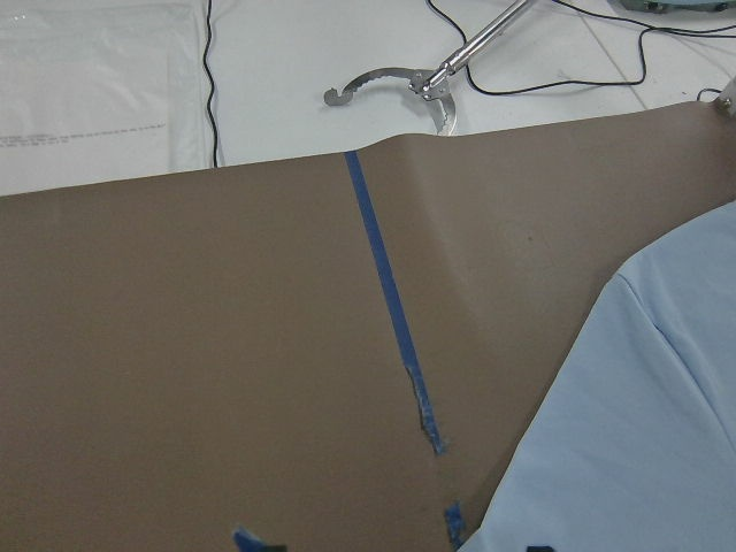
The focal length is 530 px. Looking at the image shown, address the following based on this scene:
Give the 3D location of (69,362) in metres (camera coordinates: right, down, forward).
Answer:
(-0.192, 0.054, 0.344)

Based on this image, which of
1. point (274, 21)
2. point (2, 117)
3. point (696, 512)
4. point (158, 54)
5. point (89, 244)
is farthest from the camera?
point (274, 21)

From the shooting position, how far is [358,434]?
33.5 cm

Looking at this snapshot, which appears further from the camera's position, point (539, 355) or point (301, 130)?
point (301, 130)

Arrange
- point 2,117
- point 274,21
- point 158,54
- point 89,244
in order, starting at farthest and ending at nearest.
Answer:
point 274,21 > point 158,54 > point 2,117 > point 89,244

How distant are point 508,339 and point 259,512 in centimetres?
19.8

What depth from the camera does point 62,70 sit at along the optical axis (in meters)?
0.63

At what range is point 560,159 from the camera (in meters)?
0.47

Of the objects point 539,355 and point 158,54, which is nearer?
point 539,355

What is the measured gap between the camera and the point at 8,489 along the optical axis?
0.30 m

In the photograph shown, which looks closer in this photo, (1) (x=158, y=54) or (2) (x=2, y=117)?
(2) (x=2, y=117)

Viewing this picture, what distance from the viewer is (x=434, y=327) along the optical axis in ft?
1.23

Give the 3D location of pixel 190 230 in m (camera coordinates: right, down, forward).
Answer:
(-0.134, -0.037, 0.402)

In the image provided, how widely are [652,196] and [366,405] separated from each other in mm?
306

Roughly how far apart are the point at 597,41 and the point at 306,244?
22.51 inches

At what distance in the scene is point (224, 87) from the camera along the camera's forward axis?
24.82 inches

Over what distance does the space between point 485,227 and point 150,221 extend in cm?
25.8

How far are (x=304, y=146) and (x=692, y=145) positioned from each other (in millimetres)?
382

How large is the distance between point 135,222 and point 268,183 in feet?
0.34

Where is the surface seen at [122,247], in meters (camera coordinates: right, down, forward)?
(-0.179, -0.023, 0.390)

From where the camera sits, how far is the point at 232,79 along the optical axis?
639mm

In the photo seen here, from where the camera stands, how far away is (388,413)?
0.34 meters

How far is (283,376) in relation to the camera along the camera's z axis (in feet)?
1.15
